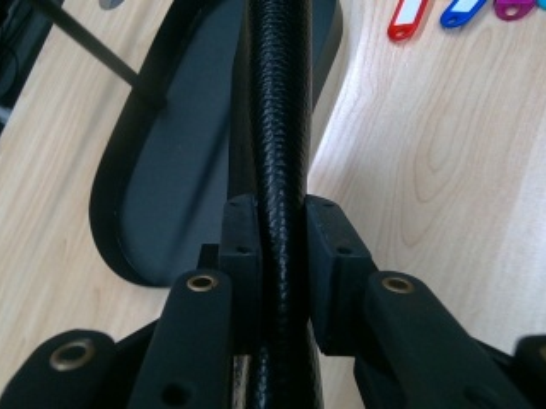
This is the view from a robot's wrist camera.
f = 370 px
| the black braided rod at x=280, y=103 observed depth | 4 inches. |
| depth at the spot at x=43, y=70 | 16 inches. |
| camera range to the spot at x=534, y=121 | 9 inches. |
